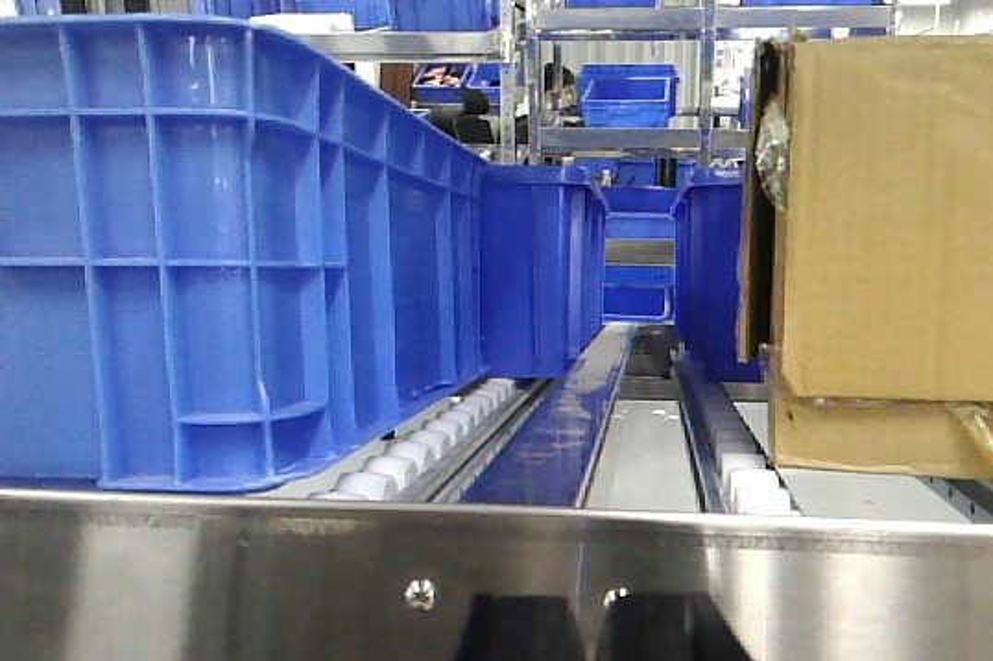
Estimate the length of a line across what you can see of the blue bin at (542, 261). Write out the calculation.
Actual span ≈ 16.7 cm
Edge pixels: (541, 376), (544, 167)
Apparent span = sqrt((544 - 541)^2 + (376 - 167)^2) = 209 px
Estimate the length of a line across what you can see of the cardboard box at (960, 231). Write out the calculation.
Actual span ≈ 18.6 cm
Edge pixels: (960, 37), (960, 475)
Apparent span = 475 - 37 = 438 px
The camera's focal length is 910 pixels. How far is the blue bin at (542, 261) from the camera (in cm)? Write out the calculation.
Distance = focal length * actual span / apparent span = 910 * 16.7 / 209 = 72.7 cm
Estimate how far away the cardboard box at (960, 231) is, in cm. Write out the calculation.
Distance = focal length * actual span / apparent span = 910 * 18.6 / 438 = 38.6 cm
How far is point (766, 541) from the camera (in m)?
0.252
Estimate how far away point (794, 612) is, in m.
0.255
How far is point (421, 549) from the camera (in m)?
0.259
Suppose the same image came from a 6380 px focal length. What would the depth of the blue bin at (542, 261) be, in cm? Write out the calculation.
Distance = focal length * actual span / apparent span = 6380 * 16.7 / 209 = 509.8 cm
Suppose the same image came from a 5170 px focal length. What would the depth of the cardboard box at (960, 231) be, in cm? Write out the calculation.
Distance = focal length * actual span / apparent span = 5170 * 18.6 / 438 = 219.5 cm
